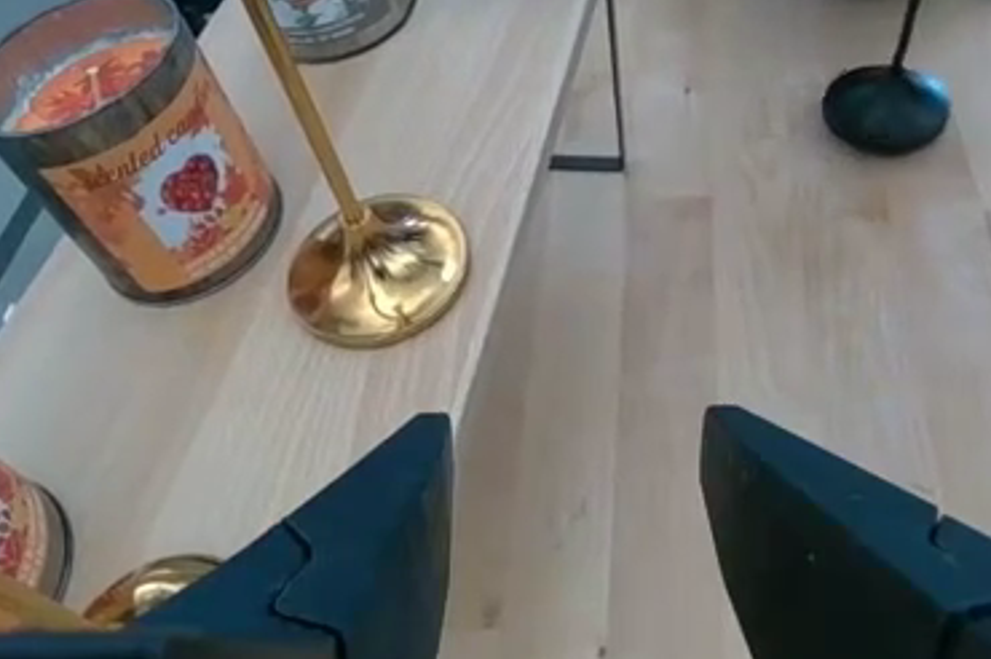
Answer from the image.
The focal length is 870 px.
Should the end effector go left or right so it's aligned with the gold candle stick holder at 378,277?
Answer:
left
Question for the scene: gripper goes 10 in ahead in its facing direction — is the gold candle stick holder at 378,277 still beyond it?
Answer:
No.
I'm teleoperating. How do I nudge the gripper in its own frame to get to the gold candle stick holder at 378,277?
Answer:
1.9 in left / 1.6 in down / 7.1 in forward.
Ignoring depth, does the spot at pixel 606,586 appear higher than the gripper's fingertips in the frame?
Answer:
No.
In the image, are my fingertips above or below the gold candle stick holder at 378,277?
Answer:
Below.
